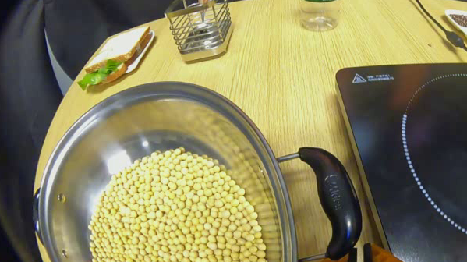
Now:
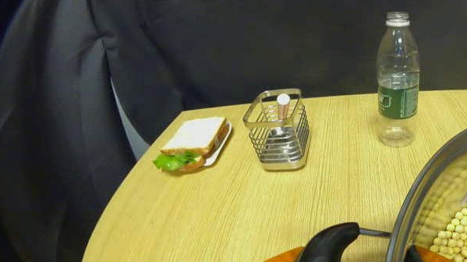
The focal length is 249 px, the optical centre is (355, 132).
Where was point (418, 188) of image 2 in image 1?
moved
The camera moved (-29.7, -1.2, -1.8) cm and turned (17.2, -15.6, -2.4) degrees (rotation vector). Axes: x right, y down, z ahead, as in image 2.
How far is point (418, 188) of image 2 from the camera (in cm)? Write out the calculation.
In image 1: it moved, so can't triangulate
Depth ≈ 13.1 cm
